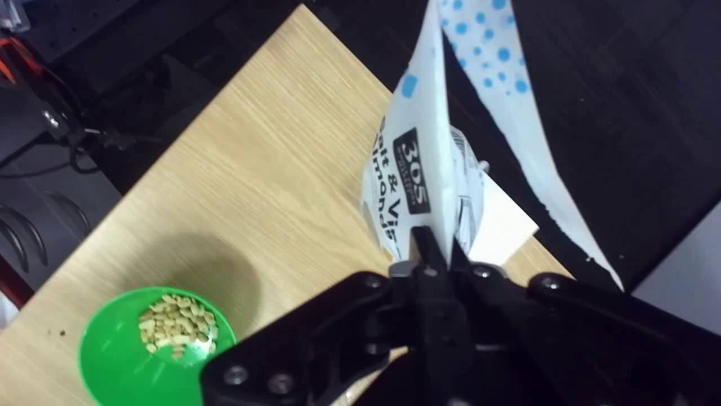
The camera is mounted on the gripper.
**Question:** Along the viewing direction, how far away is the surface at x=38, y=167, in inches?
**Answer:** 35.6 in.

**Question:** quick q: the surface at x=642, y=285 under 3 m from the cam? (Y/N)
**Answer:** Y.

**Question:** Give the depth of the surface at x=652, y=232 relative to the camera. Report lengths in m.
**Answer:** 1.311 m.

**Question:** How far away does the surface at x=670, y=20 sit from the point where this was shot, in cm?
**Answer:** 123.5 cm.

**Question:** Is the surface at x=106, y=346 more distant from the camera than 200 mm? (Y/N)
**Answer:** Y.

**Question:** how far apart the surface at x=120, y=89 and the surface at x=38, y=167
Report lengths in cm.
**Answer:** 65.9 cm.

